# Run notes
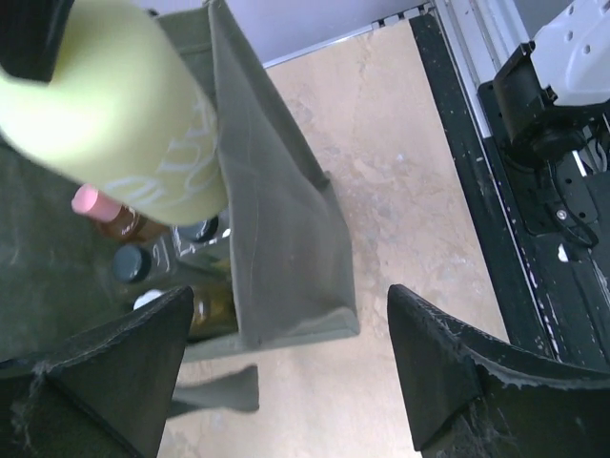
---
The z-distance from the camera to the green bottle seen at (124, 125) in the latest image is 143 mm.
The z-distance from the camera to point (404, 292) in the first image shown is 135 mm.
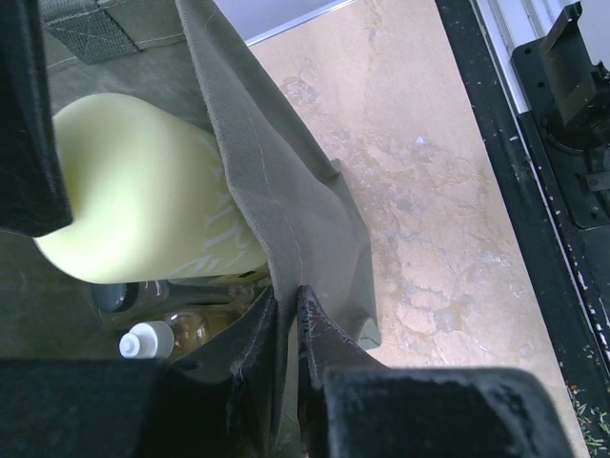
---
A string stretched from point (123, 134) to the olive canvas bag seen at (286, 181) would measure 79 mm.
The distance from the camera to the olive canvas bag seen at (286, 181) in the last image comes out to 184 mm.
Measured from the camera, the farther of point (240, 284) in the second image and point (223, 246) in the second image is point (240, 284) in the second image.
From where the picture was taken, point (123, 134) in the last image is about 125 mm away.
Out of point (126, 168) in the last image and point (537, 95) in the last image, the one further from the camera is point (537, 95) in the last image.
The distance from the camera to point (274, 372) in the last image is 120 mm.
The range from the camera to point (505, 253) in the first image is 419 mm.
